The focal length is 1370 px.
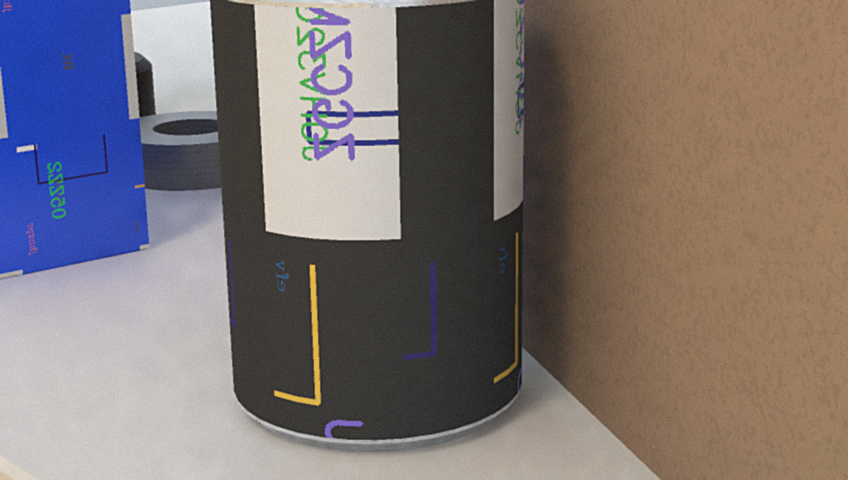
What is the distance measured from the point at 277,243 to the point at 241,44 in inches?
1.78

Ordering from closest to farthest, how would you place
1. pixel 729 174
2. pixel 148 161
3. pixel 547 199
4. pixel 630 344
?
1. pixel 729 174
2. pixel 630 344
3. pixel 547 199
4. pixel 148 161

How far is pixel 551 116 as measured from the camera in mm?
348

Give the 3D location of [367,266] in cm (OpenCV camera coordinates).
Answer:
(-1.3, 0.6, 30.6)

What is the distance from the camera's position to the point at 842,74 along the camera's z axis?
0.742 ft

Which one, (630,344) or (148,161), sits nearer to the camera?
(630,344)

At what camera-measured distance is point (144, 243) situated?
1.563 feet

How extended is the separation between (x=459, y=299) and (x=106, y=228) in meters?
0.192

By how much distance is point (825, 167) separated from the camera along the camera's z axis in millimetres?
234

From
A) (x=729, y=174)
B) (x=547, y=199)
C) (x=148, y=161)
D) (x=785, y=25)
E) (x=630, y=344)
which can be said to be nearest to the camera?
(x=785, y=25)

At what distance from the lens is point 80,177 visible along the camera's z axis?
457 millimetres

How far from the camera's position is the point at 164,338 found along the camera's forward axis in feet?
1.302

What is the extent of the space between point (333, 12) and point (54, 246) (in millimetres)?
203

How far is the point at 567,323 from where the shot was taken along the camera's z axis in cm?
35.2

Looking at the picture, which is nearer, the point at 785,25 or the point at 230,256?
the point at 785,25

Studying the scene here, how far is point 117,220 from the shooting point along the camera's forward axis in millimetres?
468

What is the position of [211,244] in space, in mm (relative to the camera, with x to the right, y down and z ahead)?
(-75, 2, 483)

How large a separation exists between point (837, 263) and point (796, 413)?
3.3 cm

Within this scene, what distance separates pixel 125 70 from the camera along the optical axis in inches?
18.00

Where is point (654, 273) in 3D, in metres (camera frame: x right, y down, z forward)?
(0.051, 0.007, 0.301)

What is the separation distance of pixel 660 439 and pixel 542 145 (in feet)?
0.287

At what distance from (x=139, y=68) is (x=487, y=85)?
36.3 cm

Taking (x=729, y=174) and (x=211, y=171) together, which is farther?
(x=211, y=171)
